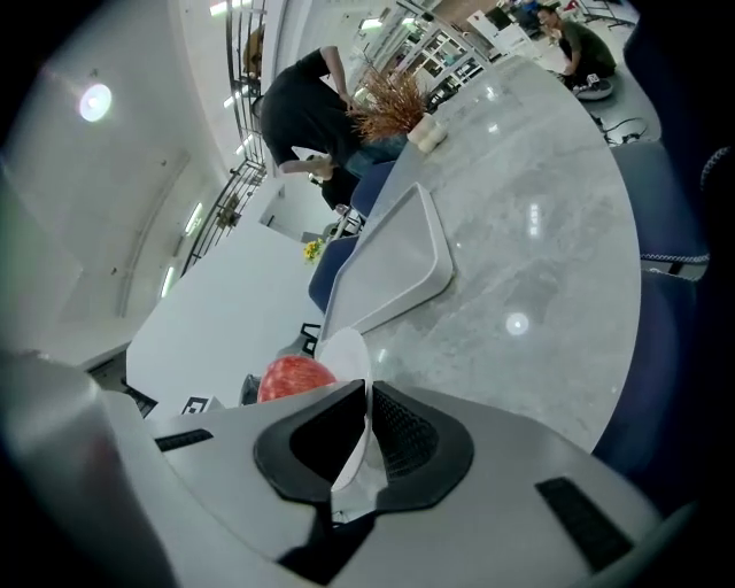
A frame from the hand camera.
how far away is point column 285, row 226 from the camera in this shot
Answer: From the lens, point column 285, row 226 is about 4.219 meters away.
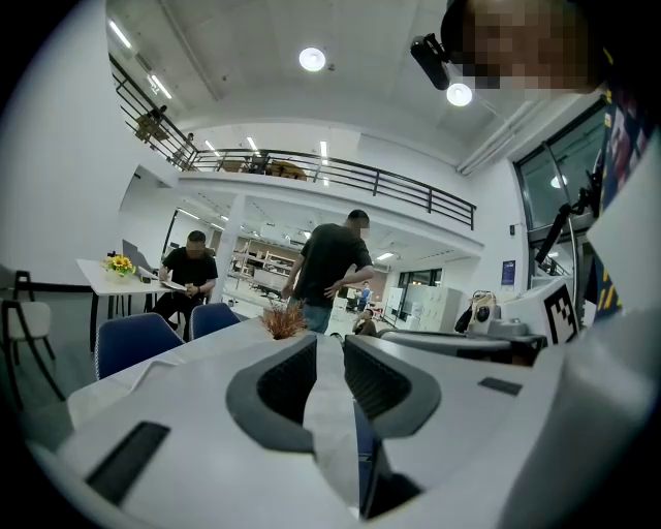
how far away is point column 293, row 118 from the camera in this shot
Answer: From the lens, point column 293, row 118 is about 3.079 meters away.
